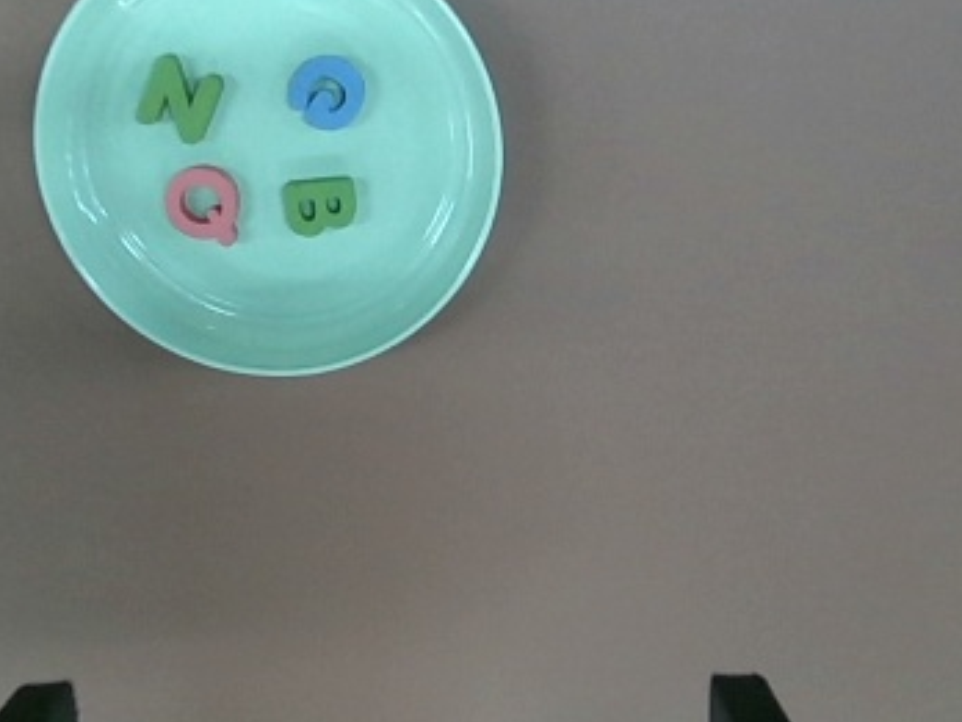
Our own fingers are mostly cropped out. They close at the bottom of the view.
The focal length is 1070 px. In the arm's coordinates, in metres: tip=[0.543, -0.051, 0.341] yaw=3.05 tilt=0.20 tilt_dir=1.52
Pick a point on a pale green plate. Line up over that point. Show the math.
Pale green plate: pixel (407, 261)
Where the gripper would land: (427, 209)
Offset right in the picture ≈ -0.009 m
Offset up in the picture ≈ -0.023 m
Picture right, in the arm's axes = (cos(yaw), sin(yaw)) = (cos(3.05), sin(3.05)) = (-0.996, 0.091)
Picture up, in the arm's axes = (-sin(yaw), cos(yaw)) = (-0.091, -0.996)
Move = offset right × picture right + offset up × picture up = -0.009 × (-0.996, 0.091) + (-0.023) × (-0.091, -0.996) = (0.011, 0.022) m
Target = tip + move = (0.543, -0.051) + (0.011, 0.022) = (0.554, -0.029) m
Length of the move = √(0.011² + 0.022²) = 0.025 m
Lined up before the move (within 0.02 m)? 0.025 ≥ 0.02, so no
